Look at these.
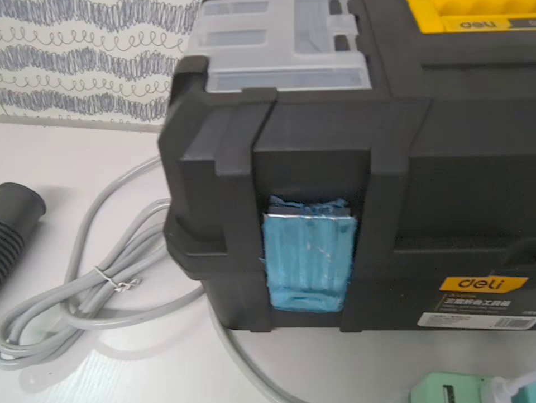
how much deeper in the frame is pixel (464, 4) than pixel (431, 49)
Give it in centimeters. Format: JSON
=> {"estimate_cm": 4.5}
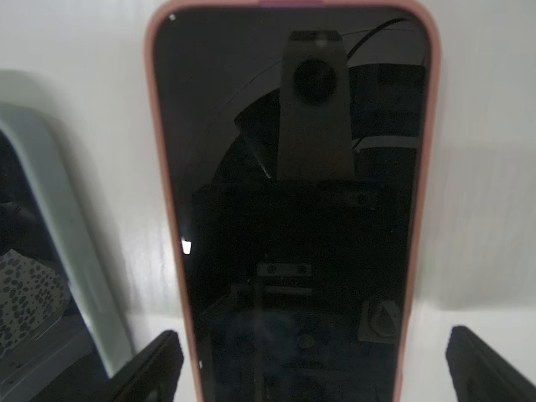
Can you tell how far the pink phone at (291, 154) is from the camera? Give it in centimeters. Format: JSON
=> {"estimate_cm": 8.1}
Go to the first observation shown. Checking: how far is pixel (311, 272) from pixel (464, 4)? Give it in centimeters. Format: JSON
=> {"estimate_cm": 19.5}
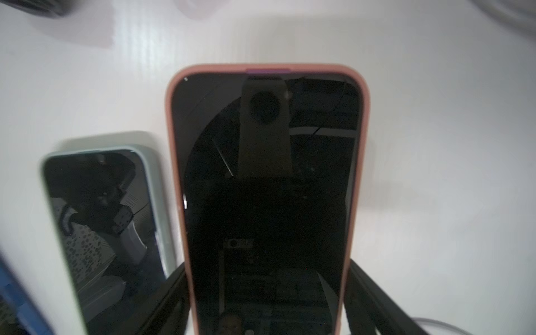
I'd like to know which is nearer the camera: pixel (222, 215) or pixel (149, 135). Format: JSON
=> {"estimate": "pixel (222, 215)"}
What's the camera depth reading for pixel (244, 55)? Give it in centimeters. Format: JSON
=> {"estimate_cm": 11.7}
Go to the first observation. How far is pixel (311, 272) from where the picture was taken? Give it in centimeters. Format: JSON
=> {"estimate_cm": 20.6}
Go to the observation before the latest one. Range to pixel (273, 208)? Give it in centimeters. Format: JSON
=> {"estimate_cm": 8.8}
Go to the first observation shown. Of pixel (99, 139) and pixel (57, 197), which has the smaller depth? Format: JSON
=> {"estimate": "pixel (57, 197)"}
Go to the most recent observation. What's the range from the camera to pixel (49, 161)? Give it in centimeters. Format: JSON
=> {"estimate_cm": 11.9}
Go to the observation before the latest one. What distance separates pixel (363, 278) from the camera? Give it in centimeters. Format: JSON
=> {"estimate_cm": 9.1}
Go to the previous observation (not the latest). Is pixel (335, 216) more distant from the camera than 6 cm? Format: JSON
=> {"estimate": true}
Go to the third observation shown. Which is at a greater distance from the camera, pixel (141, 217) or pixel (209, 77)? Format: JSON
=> {"estimate": "pixel (141, 217)"}
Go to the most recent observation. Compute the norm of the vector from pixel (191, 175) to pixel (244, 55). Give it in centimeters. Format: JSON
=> {"estimate_cm": 8.1}
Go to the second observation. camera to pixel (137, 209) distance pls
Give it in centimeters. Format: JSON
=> {"estimate_cm": 10.4}
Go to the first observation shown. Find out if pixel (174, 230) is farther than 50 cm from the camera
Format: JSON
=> {"estimate": false}
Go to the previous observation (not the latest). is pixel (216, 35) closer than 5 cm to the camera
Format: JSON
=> {"estimate": false}
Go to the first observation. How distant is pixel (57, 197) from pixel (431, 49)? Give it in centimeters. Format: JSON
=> {"estimate_cm": 39.6}
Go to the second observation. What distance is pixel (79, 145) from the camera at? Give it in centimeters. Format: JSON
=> {"estimate_cm": 9.8}
